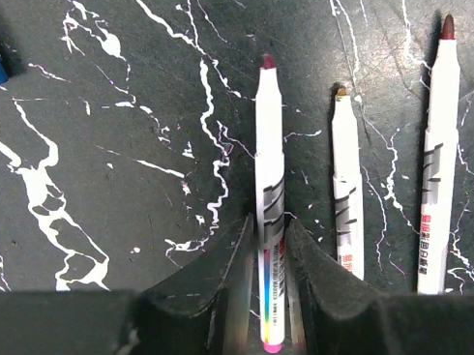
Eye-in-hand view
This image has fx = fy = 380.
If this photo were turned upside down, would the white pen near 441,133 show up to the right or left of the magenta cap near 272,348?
Left
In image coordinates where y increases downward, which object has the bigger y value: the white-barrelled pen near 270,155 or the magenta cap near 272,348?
The magenta cap
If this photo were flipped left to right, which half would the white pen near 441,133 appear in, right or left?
Left
